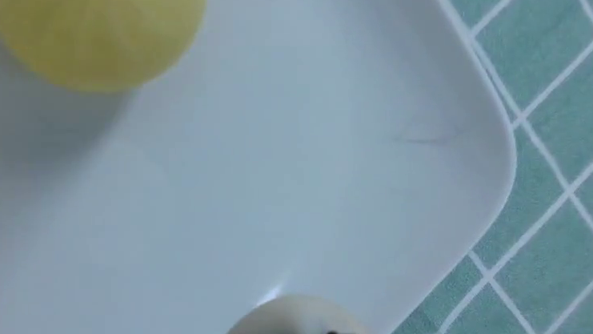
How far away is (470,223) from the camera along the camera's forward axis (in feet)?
0.88

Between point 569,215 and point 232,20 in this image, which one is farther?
point 569,215

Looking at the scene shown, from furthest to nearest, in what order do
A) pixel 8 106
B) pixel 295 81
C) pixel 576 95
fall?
1. pixel 576 95
2. pixel 295 81
3. pixel 8 106

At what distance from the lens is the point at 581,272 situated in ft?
1.00

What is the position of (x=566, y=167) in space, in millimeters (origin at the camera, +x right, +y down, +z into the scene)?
(107, 1, 293)

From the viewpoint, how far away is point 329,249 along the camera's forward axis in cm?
24.0

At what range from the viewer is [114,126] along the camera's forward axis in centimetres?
20.9

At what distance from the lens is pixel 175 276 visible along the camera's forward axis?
0.717ft

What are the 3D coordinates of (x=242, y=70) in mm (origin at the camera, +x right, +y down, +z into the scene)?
(-17, -30, 225)

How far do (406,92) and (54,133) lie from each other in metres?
0.12

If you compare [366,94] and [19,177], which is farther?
[366,94]

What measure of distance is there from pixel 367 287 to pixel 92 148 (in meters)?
0.10

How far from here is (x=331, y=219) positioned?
24.0cm

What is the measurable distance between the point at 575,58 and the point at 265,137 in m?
0.14

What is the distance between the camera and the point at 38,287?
0.20 meters

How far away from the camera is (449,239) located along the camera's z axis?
264mm

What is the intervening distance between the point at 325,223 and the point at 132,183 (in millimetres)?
66
